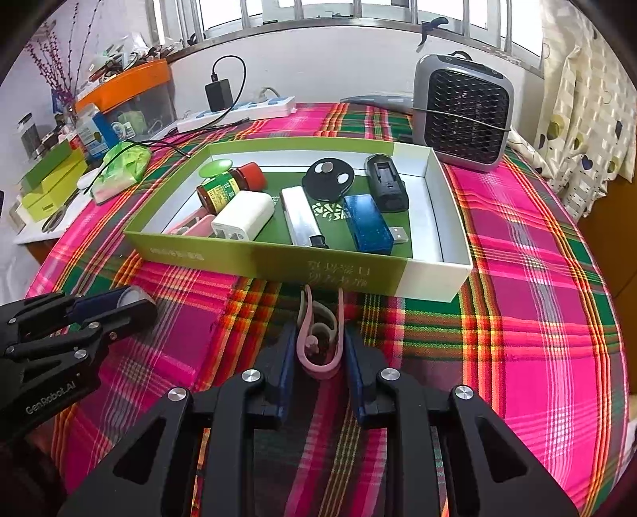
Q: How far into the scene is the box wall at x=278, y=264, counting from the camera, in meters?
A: 0.135
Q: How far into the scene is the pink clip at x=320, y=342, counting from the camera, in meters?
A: 0.117
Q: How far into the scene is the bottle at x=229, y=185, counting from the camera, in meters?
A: 0.180
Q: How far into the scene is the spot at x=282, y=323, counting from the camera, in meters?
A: 0.134
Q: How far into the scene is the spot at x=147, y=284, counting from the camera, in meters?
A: 0.158
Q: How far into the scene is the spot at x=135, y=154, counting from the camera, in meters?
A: 0.290
